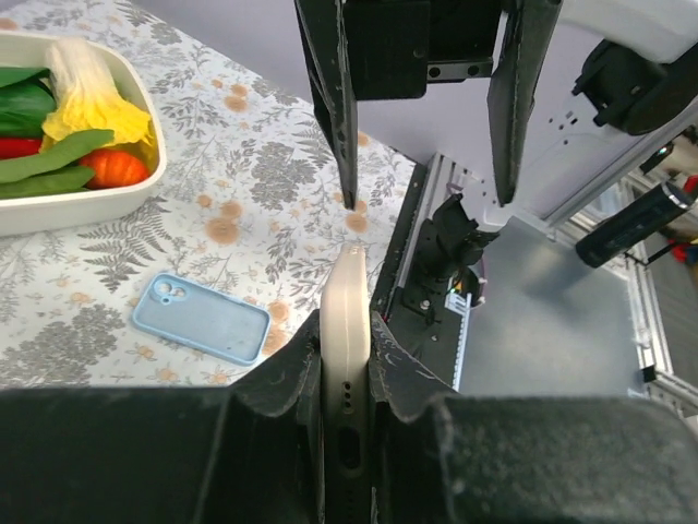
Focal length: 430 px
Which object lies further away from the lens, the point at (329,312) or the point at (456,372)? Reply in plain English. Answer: The point at (456,372) is further away.
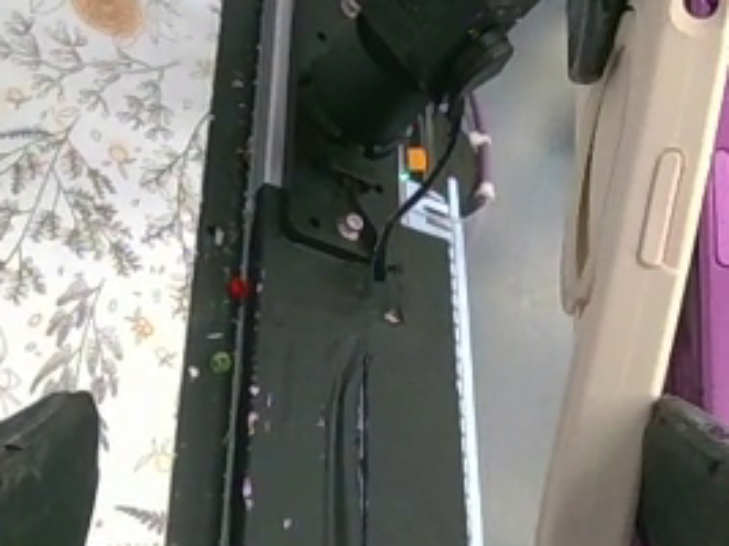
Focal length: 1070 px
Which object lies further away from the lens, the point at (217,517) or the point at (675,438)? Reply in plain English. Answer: The point at (217,517) is further away.
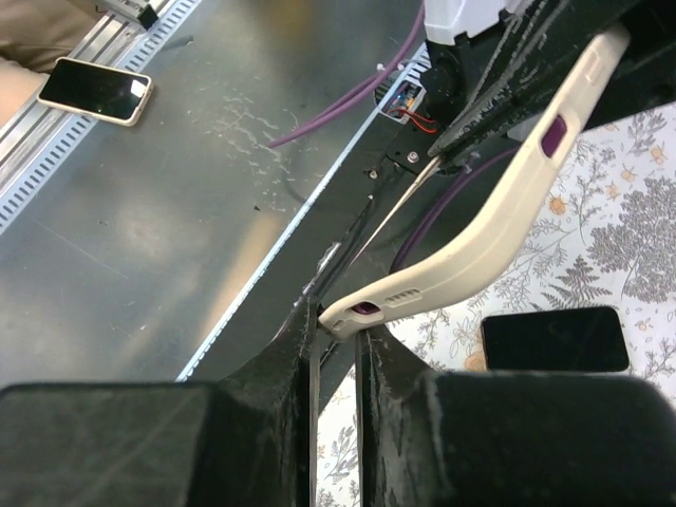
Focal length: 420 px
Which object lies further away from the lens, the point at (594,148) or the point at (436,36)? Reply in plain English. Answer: The point at (594,148) is further away.
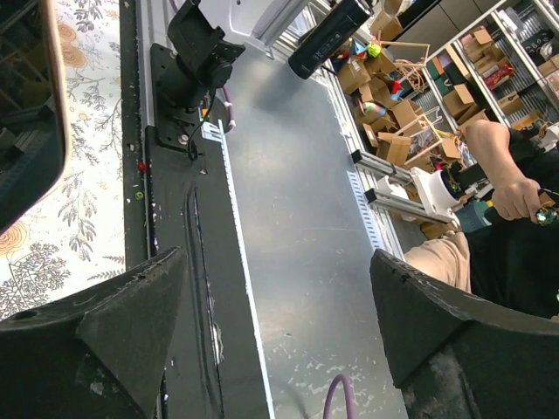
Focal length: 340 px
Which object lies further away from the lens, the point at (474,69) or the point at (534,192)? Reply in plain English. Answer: The point at (474,69) is further away.
